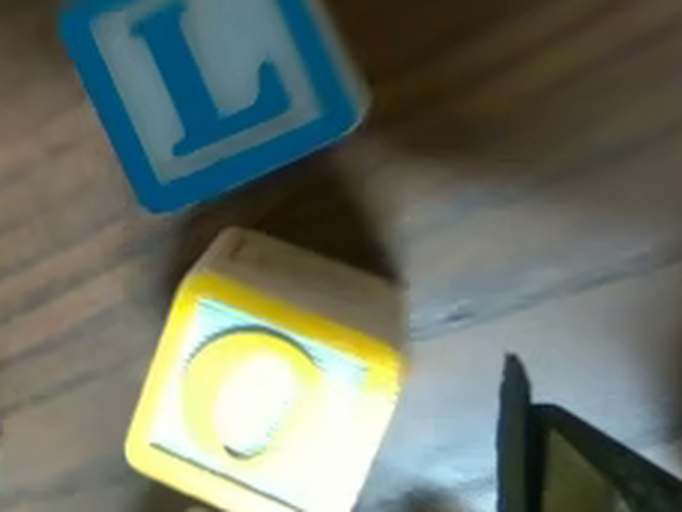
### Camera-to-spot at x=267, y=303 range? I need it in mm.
124

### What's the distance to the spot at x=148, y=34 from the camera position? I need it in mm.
118

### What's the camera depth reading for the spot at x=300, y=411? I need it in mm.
123

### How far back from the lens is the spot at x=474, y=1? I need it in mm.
143

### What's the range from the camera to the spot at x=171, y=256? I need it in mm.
152

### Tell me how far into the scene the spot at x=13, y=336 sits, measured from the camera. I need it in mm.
157

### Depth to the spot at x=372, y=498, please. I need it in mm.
161

